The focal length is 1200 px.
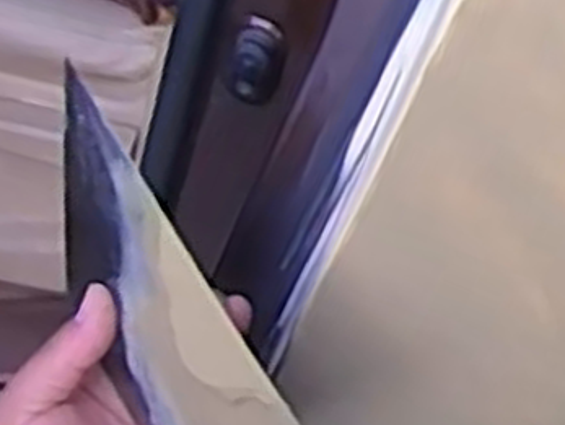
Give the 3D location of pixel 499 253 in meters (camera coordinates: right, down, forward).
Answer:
(0.077, 0.014, 0.425)

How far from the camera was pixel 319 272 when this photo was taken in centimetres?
46.9

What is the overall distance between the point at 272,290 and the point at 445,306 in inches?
3.27

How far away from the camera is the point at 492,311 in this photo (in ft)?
1.441

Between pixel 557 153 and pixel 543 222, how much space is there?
0.093 ft

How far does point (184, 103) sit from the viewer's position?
23.70 inches

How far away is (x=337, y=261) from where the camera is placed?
457 millimetres

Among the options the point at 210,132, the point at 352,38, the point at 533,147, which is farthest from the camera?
the point at 210,132

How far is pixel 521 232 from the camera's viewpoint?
1.365 ft

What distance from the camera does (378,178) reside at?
0.429 metres

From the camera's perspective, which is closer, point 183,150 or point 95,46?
point 183,150

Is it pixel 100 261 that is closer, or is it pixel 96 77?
pixel 100 261

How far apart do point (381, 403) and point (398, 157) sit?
0.375 ft

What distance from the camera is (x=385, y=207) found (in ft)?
1.419

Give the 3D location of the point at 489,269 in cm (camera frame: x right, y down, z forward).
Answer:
(7.4, 2.0, 43.0)

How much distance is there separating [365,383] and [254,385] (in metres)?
0.088

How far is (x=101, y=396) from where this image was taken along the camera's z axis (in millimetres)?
512

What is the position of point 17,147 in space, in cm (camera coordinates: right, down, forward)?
(-18.1, -4.4, 82.7)

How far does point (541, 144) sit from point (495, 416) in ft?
0.397

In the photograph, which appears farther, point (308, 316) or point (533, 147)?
point (308, 316)

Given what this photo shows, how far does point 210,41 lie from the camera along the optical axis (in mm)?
579

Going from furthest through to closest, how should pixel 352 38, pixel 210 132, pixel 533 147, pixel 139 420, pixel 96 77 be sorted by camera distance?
pixel 96 77 → pixel 210 132 → pixel 139 420 → pixel 352 38 → pixel 533 147

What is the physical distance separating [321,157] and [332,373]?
89 millimetres
